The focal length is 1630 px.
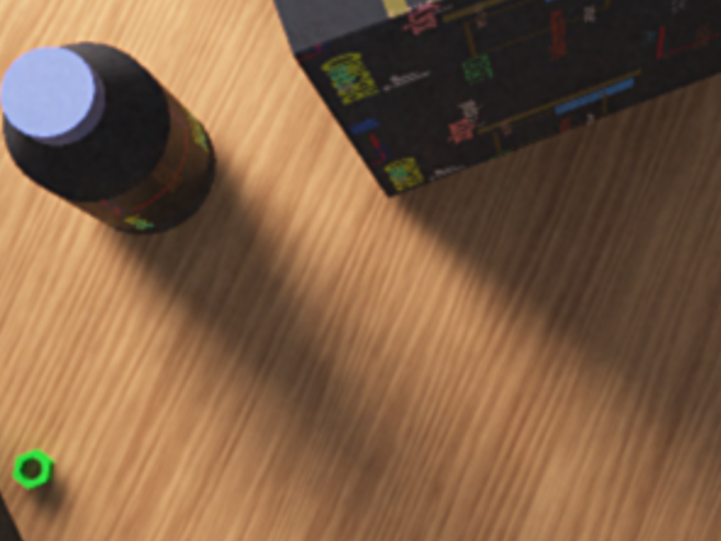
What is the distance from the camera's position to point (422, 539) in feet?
2.08

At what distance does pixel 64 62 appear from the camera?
55.2cm

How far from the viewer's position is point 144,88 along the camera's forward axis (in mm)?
581

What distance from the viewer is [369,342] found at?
2.126 feet

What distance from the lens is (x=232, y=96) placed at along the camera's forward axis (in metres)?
0.67
